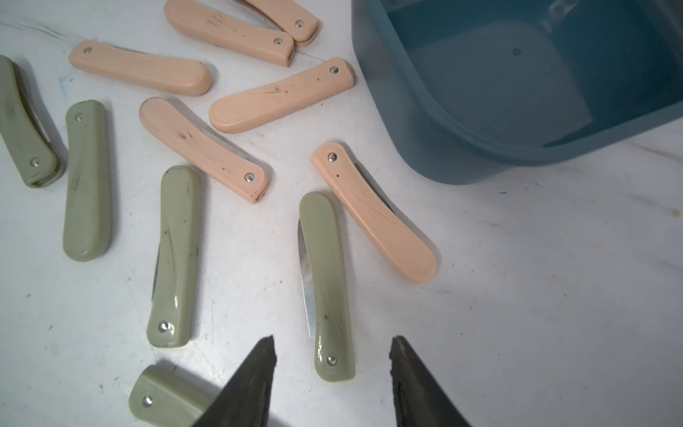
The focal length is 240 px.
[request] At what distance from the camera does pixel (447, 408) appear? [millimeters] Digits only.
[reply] 61
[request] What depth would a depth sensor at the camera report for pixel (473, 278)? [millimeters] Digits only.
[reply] 144
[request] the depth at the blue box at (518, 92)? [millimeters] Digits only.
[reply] 166
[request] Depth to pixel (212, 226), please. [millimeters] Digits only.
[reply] 151
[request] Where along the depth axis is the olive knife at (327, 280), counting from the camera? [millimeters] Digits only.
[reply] 138
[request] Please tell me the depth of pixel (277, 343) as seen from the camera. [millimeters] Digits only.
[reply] 137
